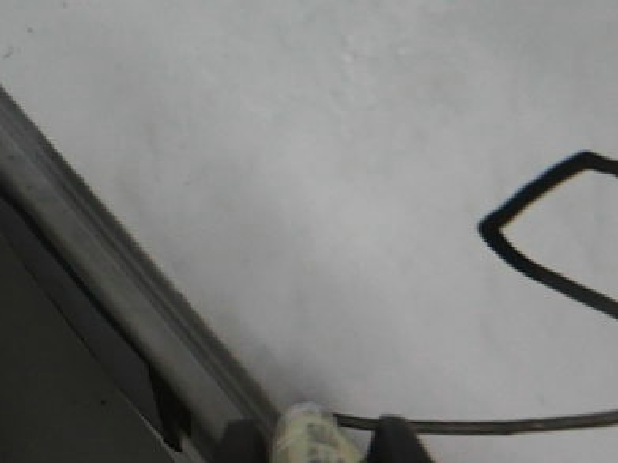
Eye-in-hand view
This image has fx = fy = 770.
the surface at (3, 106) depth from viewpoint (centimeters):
25
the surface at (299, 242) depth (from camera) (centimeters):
20
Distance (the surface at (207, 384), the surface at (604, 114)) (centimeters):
12
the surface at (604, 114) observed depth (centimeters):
16
